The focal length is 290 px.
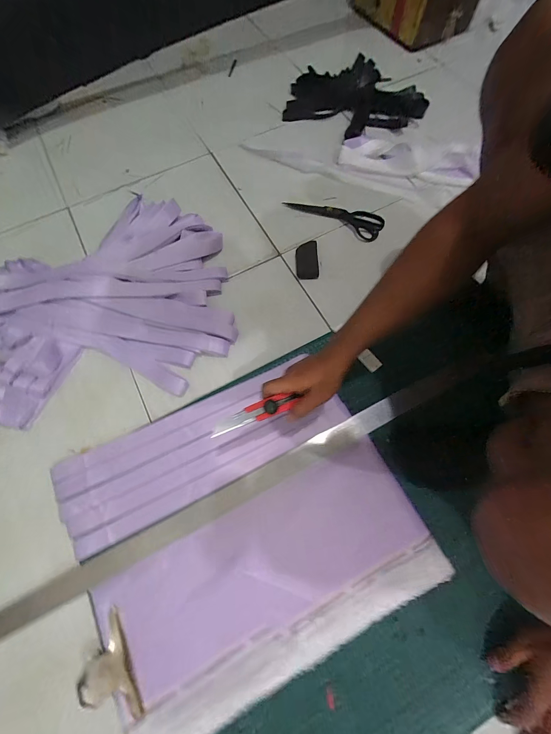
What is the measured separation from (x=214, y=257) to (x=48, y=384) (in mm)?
416

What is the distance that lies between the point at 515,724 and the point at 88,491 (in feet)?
2.246

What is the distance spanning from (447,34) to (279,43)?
22.17 inches

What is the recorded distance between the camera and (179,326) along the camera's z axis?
0.580m

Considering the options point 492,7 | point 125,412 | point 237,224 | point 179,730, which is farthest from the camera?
point 492,7

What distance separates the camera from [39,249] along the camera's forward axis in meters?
0.713

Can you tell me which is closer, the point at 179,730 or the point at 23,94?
the point at 179,730

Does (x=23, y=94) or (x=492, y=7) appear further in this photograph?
(x=492, y=7)

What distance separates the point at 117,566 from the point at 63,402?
30.4 centimetres

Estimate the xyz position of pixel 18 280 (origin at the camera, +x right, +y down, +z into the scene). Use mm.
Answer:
(-507, -171, 568)

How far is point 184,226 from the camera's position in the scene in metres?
0.637

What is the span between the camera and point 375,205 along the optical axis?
0.704 m

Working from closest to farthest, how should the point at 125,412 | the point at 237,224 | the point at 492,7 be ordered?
1. the point at 125,412
2. the point at 237,224
3. the point at 492,7

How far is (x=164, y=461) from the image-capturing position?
50.3 cm

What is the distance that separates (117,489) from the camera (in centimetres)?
48.5

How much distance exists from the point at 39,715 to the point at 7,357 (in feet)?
1.827

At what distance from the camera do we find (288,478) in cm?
49.5

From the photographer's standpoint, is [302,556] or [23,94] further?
[23,94]

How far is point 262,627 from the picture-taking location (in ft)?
1.380

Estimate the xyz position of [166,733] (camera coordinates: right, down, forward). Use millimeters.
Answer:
(-143, 480, 377)

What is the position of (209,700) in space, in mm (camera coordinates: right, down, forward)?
(-90, 452, 391)

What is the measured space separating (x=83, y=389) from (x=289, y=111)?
2.904 ft

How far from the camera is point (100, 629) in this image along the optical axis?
426 mm
